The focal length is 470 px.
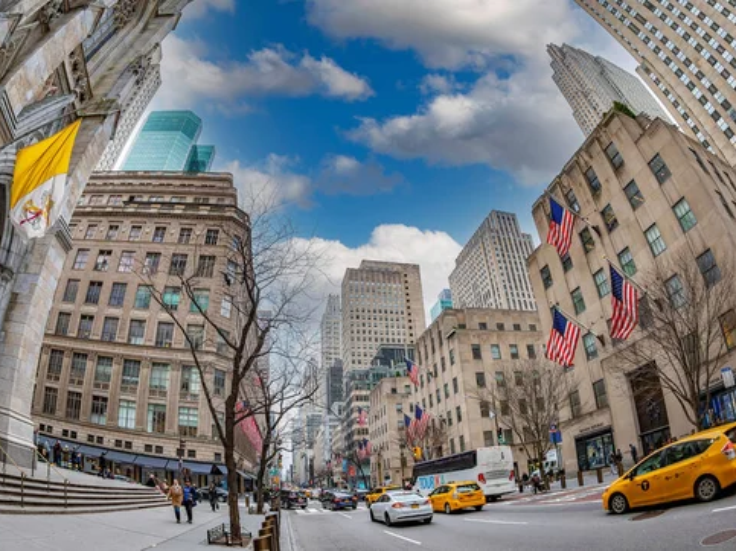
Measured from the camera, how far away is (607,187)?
34889 mm

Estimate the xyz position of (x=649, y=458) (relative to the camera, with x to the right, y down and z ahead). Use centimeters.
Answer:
(732, 476, 1164)

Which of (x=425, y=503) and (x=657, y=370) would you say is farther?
(x=657, y=370)

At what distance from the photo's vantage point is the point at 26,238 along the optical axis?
1252cm

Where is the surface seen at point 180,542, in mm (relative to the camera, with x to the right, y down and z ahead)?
(-5151, 7410, 13297)

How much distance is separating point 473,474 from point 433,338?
38.1 m

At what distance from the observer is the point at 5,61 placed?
16.6 meters

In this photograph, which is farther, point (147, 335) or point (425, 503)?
point (147, 335)

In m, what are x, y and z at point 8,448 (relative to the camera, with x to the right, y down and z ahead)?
(-14.18, 6.86, 19.47)

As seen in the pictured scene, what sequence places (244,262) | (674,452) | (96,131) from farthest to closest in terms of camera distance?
(96,131) > (244,262) > (674,452)

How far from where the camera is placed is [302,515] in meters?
31.6

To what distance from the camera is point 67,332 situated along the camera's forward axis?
5094cm

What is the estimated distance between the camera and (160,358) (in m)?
50.0

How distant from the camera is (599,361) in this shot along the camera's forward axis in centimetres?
3453

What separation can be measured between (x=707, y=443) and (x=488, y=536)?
5609mm

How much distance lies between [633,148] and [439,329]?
125ft

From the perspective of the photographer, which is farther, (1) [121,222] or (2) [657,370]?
(1) [121,222]

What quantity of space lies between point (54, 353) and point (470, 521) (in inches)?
1901

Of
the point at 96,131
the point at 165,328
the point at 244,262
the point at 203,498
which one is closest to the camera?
the point at 244,262

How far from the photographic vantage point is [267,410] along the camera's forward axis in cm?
2290

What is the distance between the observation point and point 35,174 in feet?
42.8

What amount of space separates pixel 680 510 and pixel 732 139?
88094 millimetres

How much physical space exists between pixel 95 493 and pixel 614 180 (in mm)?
37211
